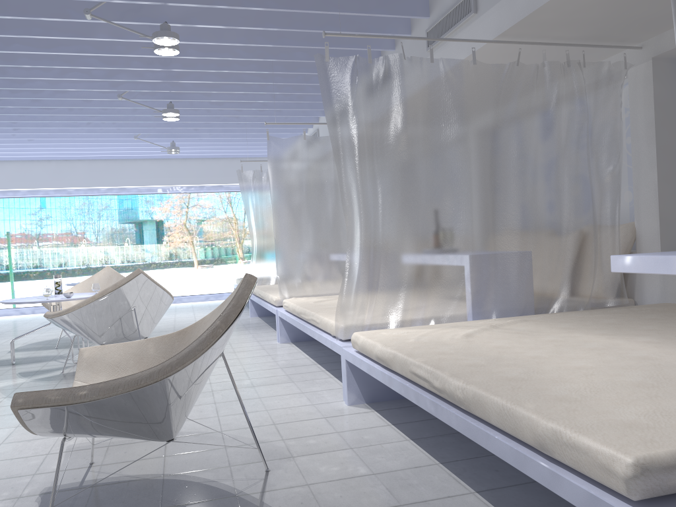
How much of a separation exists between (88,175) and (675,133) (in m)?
8.53

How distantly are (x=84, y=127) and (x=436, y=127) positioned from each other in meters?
5.43

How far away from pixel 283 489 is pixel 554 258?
2.23 m

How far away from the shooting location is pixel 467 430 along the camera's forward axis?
1.76 metres

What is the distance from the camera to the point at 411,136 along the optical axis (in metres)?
3.19

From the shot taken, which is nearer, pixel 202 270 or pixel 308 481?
pixel 308 481

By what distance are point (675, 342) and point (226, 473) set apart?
178cm

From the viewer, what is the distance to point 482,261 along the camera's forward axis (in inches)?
131

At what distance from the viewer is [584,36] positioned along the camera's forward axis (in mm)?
3462

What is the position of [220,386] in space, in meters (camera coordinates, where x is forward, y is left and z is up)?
(3.68, 0.74, -0.84)

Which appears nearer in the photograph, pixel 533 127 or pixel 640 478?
pixel 640 478

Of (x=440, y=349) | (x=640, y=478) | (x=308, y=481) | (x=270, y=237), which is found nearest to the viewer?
(x=640, y=478)

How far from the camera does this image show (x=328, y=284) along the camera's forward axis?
17.8 ft

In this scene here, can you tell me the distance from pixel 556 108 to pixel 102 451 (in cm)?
301

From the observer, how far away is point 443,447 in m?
2.39

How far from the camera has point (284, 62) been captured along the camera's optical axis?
5.37m

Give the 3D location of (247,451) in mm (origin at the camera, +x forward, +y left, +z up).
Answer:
(2458, 378, -833)

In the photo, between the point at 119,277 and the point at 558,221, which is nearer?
the point at 558,221

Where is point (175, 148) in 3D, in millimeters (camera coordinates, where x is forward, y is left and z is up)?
(7820, 2165, 1398)

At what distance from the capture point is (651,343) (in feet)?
7.30

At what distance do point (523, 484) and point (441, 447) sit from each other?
452mm

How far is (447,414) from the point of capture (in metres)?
1.89

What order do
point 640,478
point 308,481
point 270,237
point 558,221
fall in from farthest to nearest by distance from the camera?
point 270,237 > point 558,221 > point 308,481 > point 640,478
